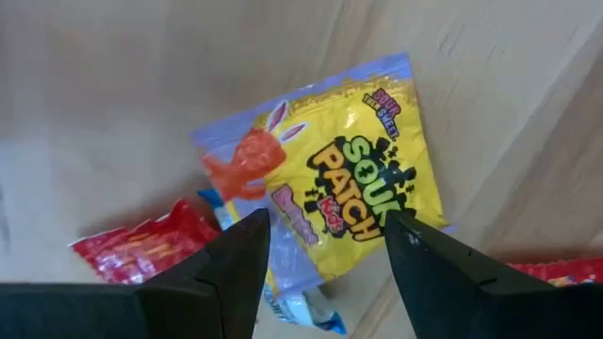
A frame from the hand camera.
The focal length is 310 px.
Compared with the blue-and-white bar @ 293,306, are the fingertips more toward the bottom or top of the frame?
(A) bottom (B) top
B
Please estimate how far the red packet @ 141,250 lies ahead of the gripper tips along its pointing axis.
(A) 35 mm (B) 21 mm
B
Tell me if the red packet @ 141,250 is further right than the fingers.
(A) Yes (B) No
B
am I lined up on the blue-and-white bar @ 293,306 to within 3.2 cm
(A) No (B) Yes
A
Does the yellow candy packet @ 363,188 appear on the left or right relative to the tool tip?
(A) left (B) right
B
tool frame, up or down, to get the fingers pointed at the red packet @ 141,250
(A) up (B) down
B
